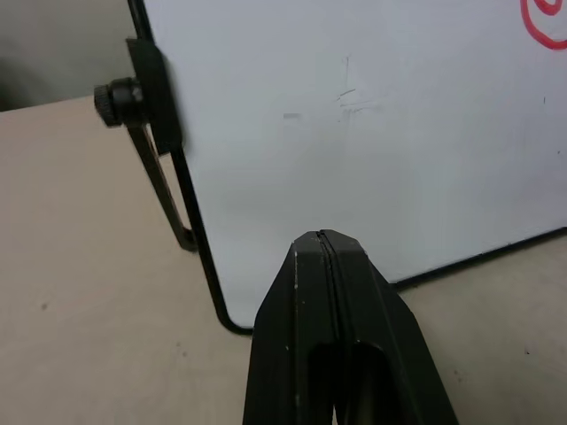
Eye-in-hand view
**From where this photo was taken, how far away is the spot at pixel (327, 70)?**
Approximately 4.3 inches.

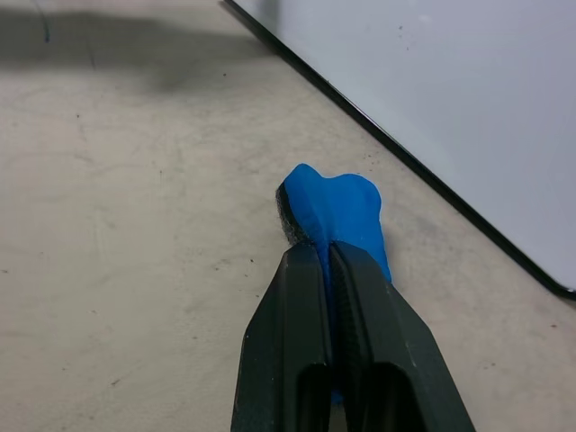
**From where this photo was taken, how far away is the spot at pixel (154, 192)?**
Approximately 5.3 inches.

